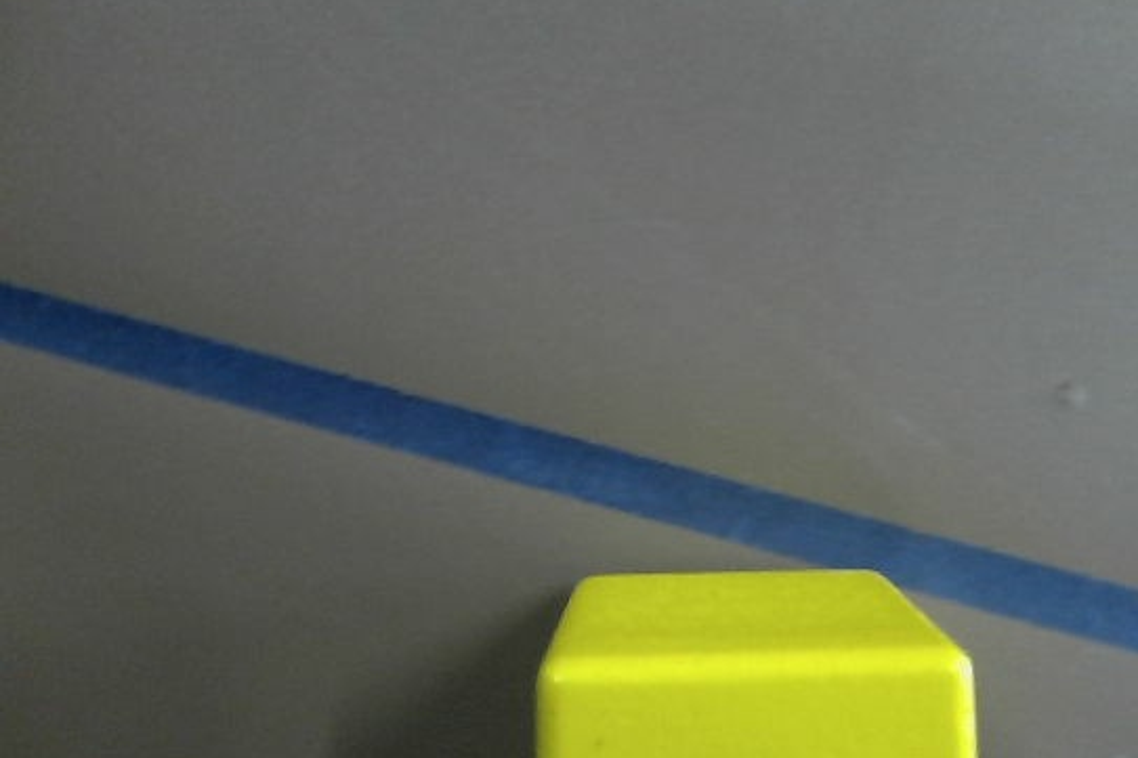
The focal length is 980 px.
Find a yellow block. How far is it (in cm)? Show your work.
Location: (744, 691)
Edge pixels: (538, 691), (971, 691)
Size in pixels = 971 - 538 = 433 px
Actual size ≈ 5.0 cm
Depth = focal length * actual size / size in pixels = 980 * 5.0 / 433 = 11.3 cm
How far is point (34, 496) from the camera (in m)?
0.166
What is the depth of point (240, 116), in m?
0.168
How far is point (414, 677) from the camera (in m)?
0.161
